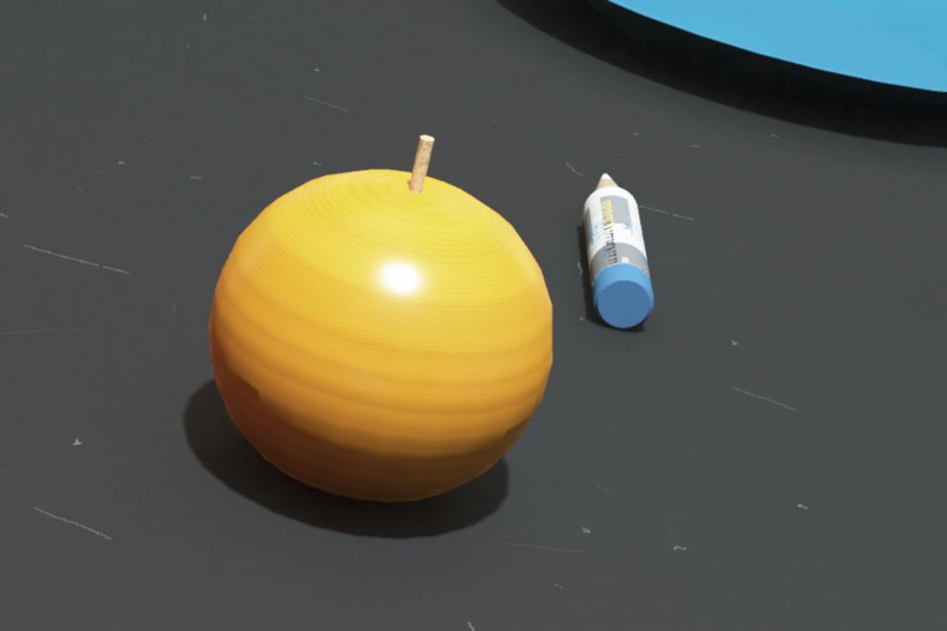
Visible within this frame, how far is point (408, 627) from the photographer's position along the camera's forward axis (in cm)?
35.9

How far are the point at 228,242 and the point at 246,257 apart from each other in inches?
4.55

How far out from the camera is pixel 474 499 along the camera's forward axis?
1.330ft

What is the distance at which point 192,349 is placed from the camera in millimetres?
436

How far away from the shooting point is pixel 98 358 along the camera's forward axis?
1.389 feet

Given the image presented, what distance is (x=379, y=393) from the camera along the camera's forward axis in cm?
36.3

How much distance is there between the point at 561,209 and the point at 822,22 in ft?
0.890

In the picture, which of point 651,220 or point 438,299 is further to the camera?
point 651,220

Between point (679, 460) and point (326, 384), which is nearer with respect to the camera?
point (326, 384)

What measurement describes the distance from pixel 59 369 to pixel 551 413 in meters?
0.103

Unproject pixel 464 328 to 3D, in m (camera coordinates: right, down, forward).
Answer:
(-0.002, 0.002, 0.365)

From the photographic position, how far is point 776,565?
40.9 cm

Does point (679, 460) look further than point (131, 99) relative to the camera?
No

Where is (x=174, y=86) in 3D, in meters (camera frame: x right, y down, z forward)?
(-0.082, -0.063, 0.580)

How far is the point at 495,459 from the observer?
387mm

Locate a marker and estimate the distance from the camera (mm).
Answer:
[617,257], 500 mm

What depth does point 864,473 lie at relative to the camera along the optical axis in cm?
45.5

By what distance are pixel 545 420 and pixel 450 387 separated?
3.19 inches
